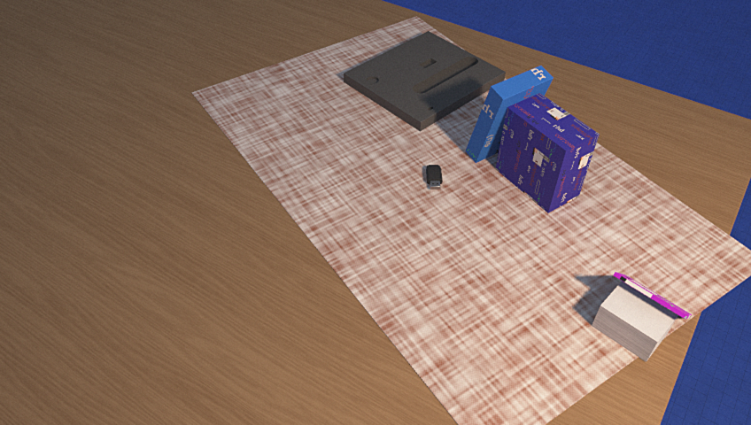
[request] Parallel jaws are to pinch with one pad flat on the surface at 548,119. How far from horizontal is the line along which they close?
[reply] 90°.
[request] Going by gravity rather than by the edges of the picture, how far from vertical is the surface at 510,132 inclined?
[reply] 0°.
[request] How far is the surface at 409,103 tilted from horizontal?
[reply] 0°.
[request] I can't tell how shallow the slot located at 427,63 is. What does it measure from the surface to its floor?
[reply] 0.007 meters.
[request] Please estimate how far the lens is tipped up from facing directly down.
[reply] 44°.
